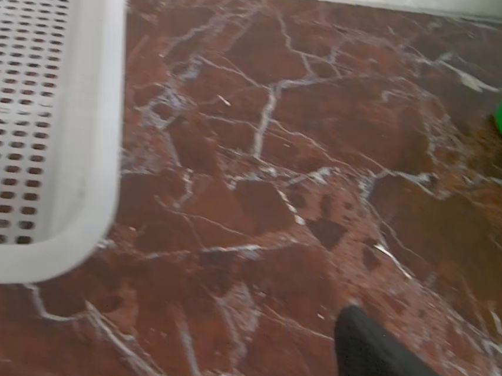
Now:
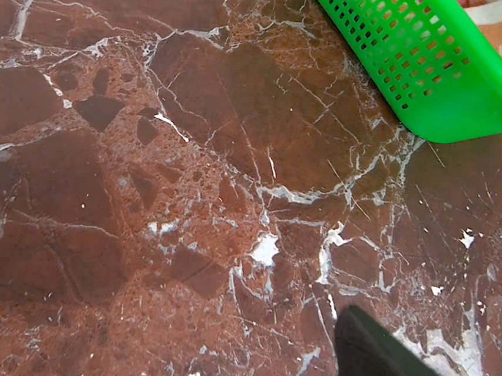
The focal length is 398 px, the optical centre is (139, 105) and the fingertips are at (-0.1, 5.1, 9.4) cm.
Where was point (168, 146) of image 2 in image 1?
[392, 278]
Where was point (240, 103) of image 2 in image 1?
[457, 251]
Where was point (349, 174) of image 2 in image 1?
out of view
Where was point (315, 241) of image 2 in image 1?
out of view
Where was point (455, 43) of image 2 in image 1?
out of view
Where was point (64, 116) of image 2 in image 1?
[298, 230]
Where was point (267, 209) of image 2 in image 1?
[498, 366]
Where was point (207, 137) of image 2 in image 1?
[427, 278]
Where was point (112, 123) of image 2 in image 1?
[339, 245]
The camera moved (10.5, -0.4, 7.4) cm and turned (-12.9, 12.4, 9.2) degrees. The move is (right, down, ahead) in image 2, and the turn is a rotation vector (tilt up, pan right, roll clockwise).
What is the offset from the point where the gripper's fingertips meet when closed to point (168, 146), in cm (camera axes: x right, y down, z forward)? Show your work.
Same point in image 1: (392, 278)
Lens distortion: small
Without the rotation = (392, 278) rotated by (12.9, -12.4, -9.2) degrees = (288, 139)
Disparity in x = 288 - 168 = 120 px
Pixels from centre = 288 - 139 = 149 px
Depth = (focal length × move right - pixels from centre × move ahead) / disparity = (398 × 10.5 - 149 × 7.4) / 120 = (4179 - 1102.6) / 120 = 3076.4 / 120 = 25.6 cm
Right of the camera = (x - centre x) × depth / focal length = (168 - 139) × 25.6 / 398 = 1.9 cm
Down from the camera = (y - centre y) × depth / focal length = (146 - 105) × 25.6 / 398 = 2.6 cm
Offset = (right, down, depth) - fingertips = (1.9, 2.6, 25.6) - (-0.1, 5.1, 9.4) = (2.0, -2.5, 16.2) cm
If I closed now, would that point be between the fingertips? no
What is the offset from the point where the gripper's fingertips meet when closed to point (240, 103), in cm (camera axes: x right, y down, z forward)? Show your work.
Same point in image 1: (457, 251)
Lens distortion: small
Without the rotation = (457, 251) rotated by (12.9, -12.4, -9.2) degrees = (335, 107)
Disparity in x = 335 - 240 = 95 px
Pixels from centre = 335 - 139 = 196 px
Depth = (focal length × move right - pixels from centre × move ahead) / disparity = (398 × 10.5 - 196 × 7.4) / 95 = (4179 - 1450.4) / 95 = 2728.6 / 95 = 28.7 cm
Right of the camera = (x - centre x) × depth / focal length = (240 - 139) × 28.7 / 398 = 7.3 cm
Down from the camera = (y - centre y) × depth / focal length = (103 - 105) × 28.7 / 398 = -0.1 cm
Offset = (right, down, depth) - fingertips = (7.3, -0.1, 28.7) - (-0.1, 5.1, 9.4) = (7.4, -5.2, 19.3) cm
If I closed now, would that point be between the fingertips? no
